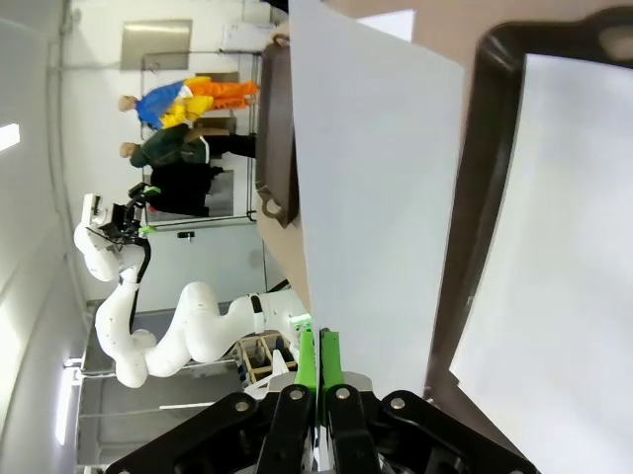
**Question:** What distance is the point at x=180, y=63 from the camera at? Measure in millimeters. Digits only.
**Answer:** 3583

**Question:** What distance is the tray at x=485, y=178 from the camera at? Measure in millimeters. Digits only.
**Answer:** 265

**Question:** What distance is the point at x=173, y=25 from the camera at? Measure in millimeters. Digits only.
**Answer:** 3344

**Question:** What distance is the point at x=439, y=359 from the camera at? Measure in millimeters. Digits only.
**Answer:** 343

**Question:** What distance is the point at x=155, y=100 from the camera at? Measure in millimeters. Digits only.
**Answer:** 3015

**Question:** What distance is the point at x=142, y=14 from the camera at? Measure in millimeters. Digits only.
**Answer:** 3143

